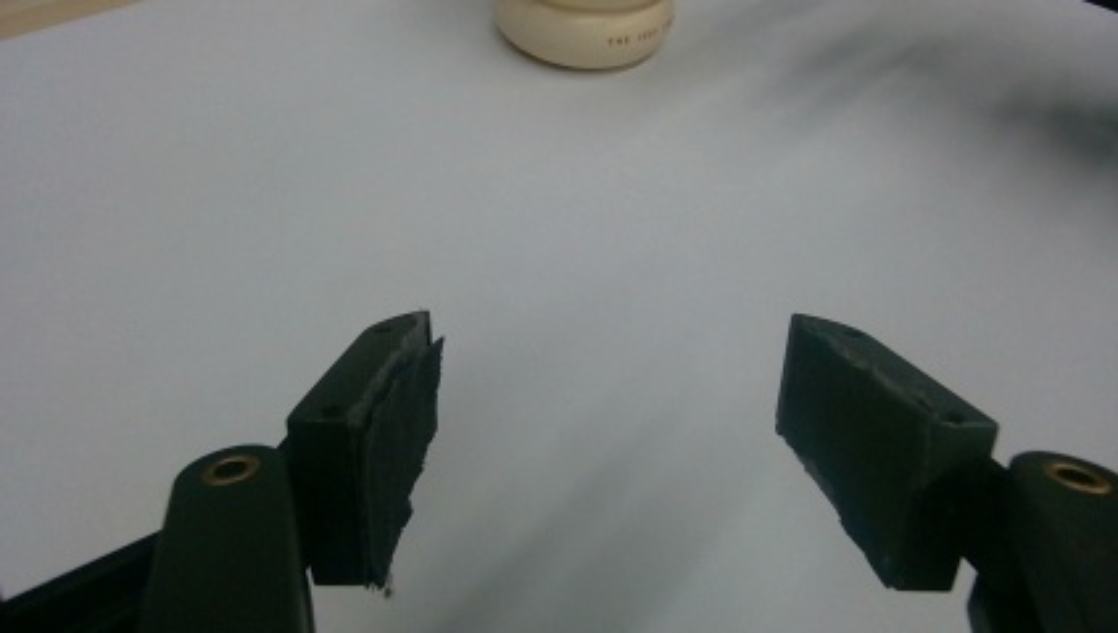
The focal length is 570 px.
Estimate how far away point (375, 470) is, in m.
0.073
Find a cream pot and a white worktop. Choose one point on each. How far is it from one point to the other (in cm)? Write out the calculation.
Cream pot: at (589, 30), depth ≈ 29.0 cm
White worktop: at (267, 199), depth ≈ 24.2 cm
Offset in the image plane ≈ 16.9 cm
Depth offset = 29.0 − 24.2 = 4.8 cm
Distance = √(offset in the image plane² + depth offset²) = √(16.9² + 4.8²) = 17.6 cm
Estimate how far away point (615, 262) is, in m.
0.239
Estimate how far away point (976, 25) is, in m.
0.388
